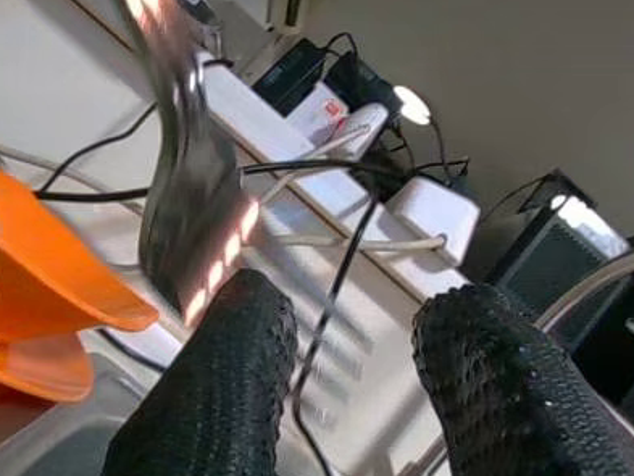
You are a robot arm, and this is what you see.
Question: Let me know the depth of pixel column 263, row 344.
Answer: 8.1 cm

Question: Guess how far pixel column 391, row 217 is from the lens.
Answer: 55.9 cm

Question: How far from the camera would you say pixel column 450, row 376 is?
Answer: 9.1 cm

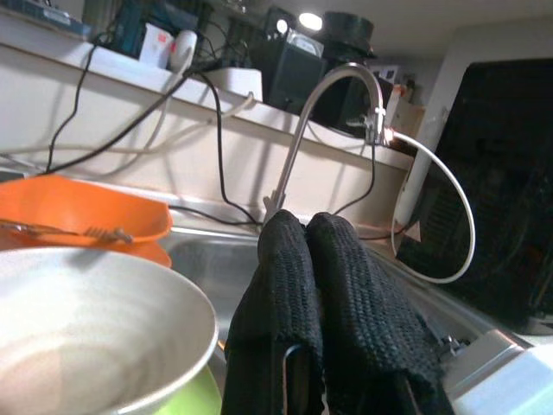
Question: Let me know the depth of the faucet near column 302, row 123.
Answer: 64.9 cm

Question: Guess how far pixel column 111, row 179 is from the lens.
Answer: 58.7 cm

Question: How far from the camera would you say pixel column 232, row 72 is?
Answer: 57.8 cm

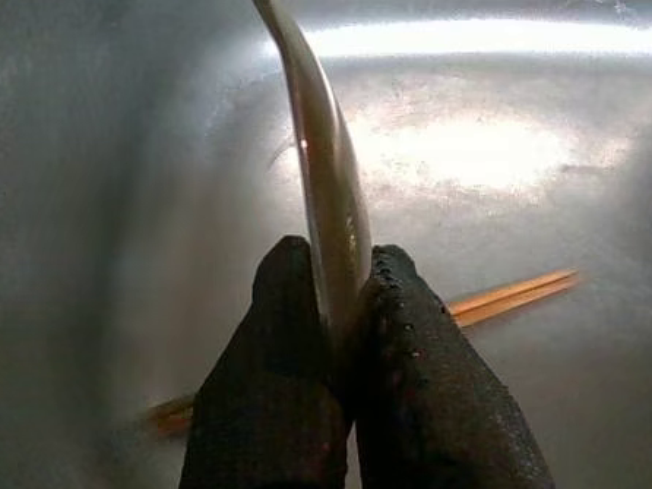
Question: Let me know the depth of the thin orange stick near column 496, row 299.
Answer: 33.4 cm

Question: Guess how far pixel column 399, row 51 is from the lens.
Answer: 40.5 cm

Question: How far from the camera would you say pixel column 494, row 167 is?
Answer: 37.8 cm

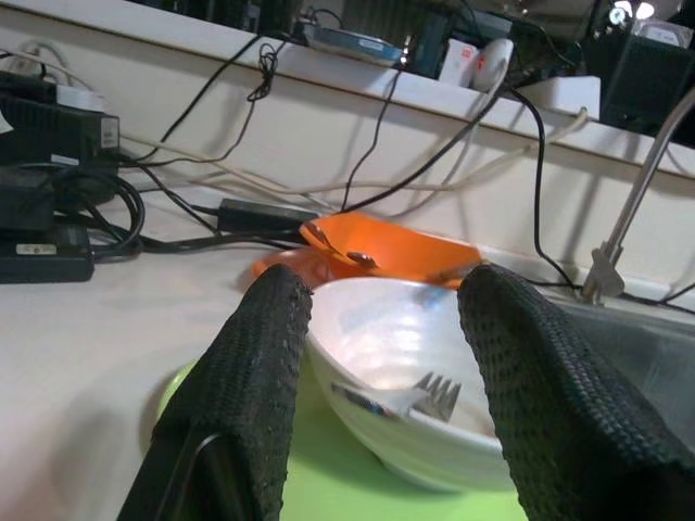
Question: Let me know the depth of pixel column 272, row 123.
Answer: 58.8 cm

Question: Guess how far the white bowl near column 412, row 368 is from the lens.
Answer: 28.5 cm

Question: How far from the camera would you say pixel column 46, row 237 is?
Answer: 34.7 cm

